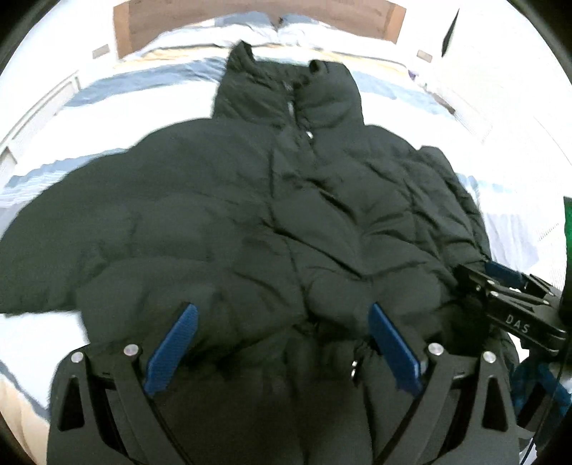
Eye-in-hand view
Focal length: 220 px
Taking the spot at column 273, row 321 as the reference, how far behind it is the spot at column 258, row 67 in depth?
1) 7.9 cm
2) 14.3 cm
2
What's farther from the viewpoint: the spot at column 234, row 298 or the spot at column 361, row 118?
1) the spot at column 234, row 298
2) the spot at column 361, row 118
2
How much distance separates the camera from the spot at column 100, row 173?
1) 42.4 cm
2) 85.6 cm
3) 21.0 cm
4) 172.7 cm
3
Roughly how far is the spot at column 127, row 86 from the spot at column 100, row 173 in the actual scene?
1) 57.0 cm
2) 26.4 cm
1
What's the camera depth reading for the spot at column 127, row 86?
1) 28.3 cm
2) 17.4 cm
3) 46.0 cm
3
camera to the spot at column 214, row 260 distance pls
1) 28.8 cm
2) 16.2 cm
2
